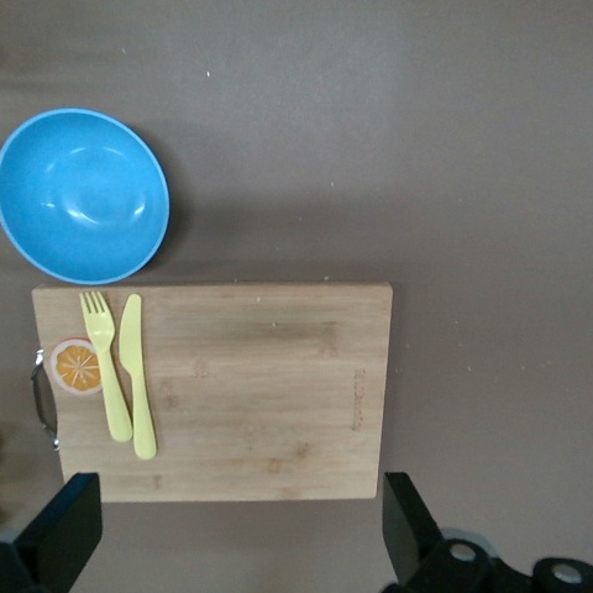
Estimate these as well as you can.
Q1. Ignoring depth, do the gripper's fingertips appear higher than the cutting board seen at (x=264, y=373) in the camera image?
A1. No

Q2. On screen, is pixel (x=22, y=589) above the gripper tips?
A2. No

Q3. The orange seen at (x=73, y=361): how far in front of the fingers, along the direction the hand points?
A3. 28.3 centimetres

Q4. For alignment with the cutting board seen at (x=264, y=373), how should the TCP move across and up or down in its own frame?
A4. Right by 0.2 centimetres and down by 3.3 centimetres

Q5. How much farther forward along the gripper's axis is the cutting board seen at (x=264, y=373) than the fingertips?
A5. 29.4 centimetres

